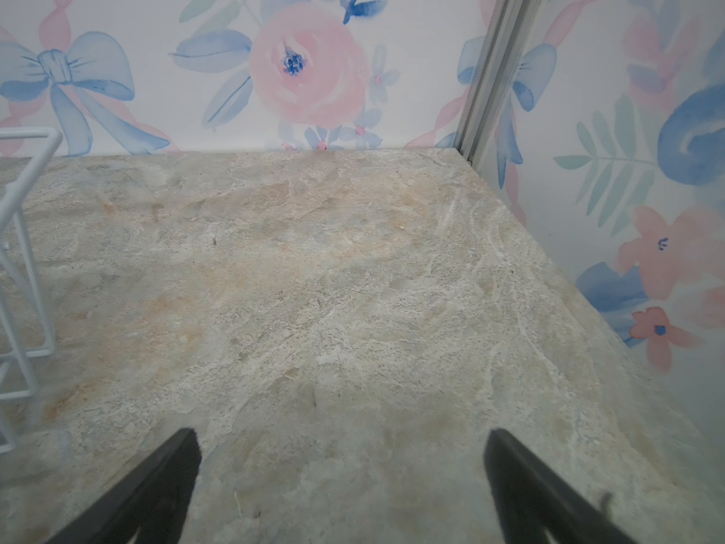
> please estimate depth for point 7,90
11.9 inches
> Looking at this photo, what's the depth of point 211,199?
11.9 inches
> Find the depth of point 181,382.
7.1 inches
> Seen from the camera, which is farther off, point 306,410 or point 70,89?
point 70,89
